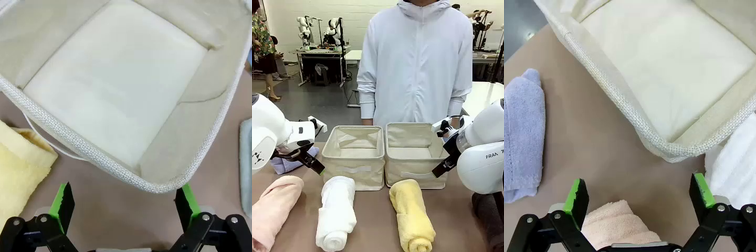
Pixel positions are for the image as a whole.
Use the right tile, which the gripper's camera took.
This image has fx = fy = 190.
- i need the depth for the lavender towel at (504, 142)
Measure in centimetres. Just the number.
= 19.8
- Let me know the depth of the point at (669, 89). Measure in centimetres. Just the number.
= 24.1
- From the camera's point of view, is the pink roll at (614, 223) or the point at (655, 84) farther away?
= point at (655, 84)
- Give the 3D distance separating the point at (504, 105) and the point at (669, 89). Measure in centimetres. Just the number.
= 21.9
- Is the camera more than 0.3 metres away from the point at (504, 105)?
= no
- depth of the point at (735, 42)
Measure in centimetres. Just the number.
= 23.3
